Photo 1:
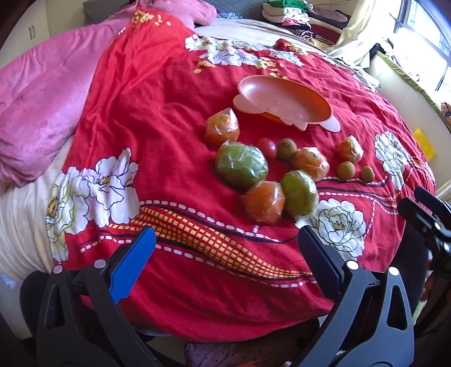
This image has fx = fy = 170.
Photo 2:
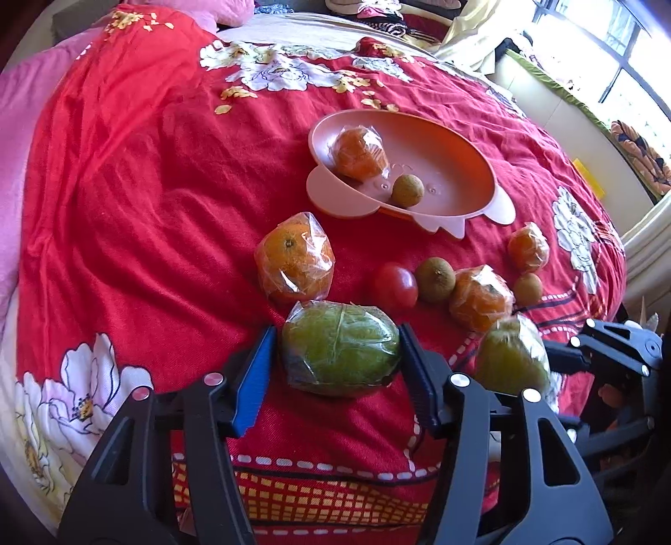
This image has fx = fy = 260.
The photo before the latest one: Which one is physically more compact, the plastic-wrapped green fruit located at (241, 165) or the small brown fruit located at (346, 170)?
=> The small brown fruit.
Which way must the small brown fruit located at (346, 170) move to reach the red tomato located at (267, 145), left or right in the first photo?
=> Left.
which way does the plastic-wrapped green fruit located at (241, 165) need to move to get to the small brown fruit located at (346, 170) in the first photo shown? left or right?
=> Right.
